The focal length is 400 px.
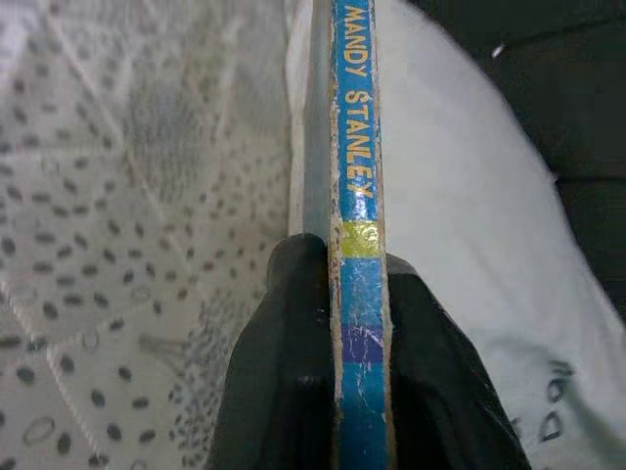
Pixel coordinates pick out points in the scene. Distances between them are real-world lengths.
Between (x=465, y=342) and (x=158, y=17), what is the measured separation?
14.54 inches

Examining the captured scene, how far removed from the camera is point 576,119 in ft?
1.661

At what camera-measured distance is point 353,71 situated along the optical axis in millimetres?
81

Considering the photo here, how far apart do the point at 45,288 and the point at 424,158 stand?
253mm

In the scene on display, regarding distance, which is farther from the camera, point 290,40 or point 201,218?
point 290,40

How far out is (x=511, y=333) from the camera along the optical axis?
0.238 meters

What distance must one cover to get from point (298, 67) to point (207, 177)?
0.200 m

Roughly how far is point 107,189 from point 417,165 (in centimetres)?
20.9

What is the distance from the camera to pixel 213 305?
0.258m

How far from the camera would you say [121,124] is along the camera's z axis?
0.261 metres

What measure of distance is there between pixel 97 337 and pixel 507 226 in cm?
26.7

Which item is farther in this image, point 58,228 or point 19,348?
point 58,228

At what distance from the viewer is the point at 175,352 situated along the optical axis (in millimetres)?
226

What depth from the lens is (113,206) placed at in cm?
23.3

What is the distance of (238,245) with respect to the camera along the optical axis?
0.296 metres

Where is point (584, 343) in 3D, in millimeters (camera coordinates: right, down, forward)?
(182, 74, 267)

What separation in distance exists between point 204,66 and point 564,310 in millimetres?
346

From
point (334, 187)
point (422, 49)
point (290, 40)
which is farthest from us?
point (290, 40)

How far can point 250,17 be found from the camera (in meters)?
0.454

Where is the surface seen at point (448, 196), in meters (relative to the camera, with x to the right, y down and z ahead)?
(0.095, -0.027, 0.283)

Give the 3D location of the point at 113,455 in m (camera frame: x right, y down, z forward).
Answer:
(-0.093, 0.103, 0.184)

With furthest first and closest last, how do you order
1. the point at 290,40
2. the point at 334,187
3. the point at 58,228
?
the point at 290,40 → the point at 58,228 → the point at 334,187

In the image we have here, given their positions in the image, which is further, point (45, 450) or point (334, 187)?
point (45, 450)
